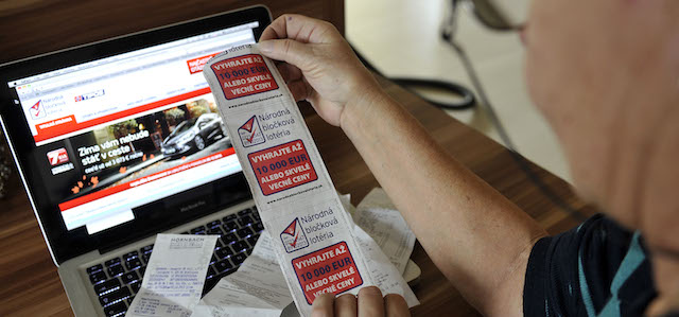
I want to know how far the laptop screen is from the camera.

83.7 centimeters

